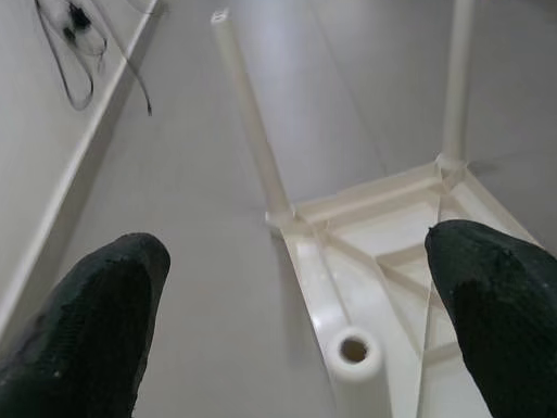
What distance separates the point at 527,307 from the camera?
2.63 inches

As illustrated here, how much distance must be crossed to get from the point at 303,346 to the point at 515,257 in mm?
627

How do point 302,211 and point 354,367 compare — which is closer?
point 354,367

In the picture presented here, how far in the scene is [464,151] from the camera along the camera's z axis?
31.73 inches

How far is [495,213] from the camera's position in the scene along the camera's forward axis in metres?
0.750

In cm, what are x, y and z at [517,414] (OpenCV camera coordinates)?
(3.7, 3.2, 7.0)

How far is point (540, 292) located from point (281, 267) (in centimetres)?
72.8

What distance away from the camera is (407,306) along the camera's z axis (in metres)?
0.663

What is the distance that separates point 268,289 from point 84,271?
69.7cm

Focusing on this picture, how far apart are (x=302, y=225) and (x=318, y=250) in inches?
2.72

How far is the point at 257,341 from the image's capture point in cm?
69.4

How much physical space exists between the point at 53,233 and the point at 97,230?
3.38 inches

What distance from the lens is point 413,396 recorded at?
566 mm

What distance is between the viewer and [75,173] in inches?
41.26

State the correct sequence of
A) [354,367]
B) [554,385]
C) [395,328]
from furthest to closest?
[395,328]
[354,367]
[554,385]

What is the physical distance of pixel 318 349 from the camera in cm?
65.9

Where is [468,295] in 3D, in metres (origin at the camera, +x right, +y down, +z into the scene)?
(0.035, 0.016, 0.082)

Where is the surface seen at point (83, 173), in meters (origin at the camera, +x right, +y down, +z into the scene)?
(-0.478, -0.088, 1.074)

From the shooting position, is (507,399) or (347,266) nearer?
(507,399)

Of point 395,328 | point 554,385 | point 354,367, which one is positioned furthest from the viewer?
point 395,328

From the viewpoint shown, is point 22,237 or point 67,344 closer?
point 67,344

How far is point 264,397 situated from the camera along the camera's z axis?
627 mm

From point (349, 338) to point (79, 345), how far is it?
150 mm
